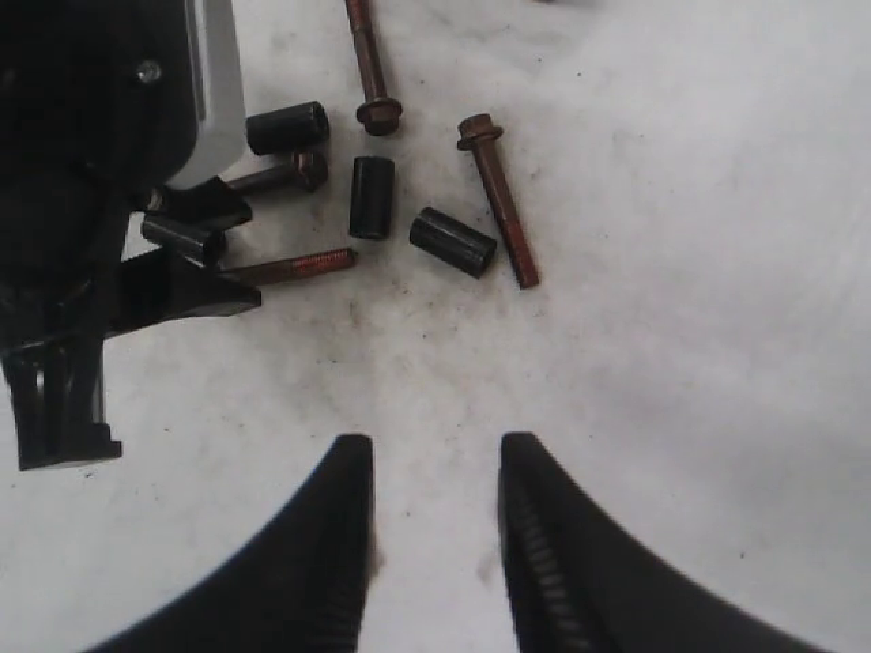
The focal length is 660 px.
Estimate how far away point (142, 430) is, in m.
0.319
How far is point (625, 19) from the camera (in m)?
0.280
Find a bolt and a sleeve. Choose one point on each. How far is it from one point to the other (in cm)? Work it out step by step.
Bolt: pixel (496, 197), depth ≈ 27.8 cm
Sleeve: pixel (452, 241), depth ≈ 27.6 cm
Gap across the image ≈ 2.6 cm
Depth gap = 27.8 - 27.6 = 0.2 cm
Total distance = √(gap across the image² + depth gap²) = √(2.6² + 0.2²) = 2.6 cm
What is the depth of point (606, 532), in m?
0.084
